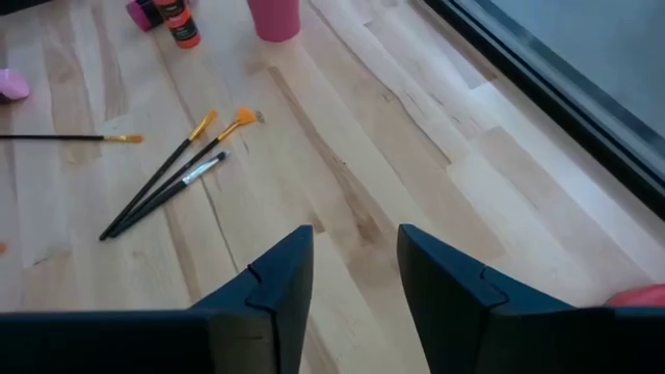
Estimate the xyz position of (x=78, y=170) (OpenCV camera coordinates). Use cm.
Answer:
(-26.8, -1.5, 35.6)

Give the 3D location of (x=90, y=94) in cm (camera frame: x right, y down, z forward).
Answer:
(-29.2, -11.0, 40.9)

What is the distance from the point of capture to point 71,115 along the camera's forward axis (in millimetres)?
393

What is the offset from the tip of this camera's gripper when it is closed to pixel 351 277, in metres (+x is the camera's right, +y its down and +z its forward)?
(0.007, 0.062, 0.182)

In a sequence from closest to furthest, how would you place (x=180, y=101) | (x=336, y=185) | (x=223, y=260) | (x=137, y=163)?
(x=223, y=260) < (x=336, y=185) < (x=137, y=163) < (x=180, y=101)

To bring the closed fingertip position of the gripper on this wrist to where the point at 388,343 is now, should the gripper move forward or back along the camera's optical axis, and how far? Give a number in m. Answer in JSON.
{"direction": "forward", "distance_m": 0.157}

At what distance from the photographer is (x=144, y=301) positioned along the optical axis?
289 millimetres

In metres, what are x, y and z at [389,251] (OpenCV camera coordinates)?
(0.052, 0.060, 0.301)

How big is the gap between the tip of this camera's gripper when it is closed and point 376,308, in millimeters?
191

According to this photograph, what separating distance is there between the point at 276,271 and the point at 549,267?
0.973 ft

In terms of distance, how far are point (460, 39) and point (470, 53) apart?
1.00 inches

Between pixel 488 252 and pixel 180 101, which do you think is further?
pixel 180 101

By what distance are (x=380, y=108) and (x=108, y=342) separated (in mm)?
367

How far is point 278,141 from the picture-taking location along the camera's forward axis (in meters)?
0.363

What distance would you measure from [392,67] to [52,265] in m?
0.406

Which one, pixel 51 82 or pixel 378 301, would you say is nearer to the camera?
pixel 378 301

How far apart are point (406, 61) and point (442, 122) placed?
97 mm

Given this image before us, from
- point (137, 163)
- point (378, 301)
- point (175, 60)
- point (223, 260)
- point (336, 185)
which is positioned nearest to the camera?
point (378, 301)

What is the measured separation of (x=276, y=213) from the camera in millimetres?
324

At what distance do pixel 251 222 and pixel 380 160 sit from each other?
0.142 m

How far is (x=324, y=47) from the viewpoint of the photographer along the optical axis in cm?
42.9

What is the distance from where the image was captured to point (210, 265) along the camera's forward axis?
0.302 meters

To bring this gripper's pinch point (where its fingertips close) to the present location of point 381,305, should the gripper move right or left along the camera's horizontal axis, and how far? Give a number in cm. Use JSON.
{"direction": "right", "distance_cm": 3.2}

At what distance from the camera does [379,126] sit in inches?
14.42

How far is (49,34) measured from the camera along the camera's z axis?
18.39 inches

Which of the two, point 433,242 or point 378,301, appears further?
point 378,301

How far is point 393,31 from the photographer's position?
43.7 centimetres
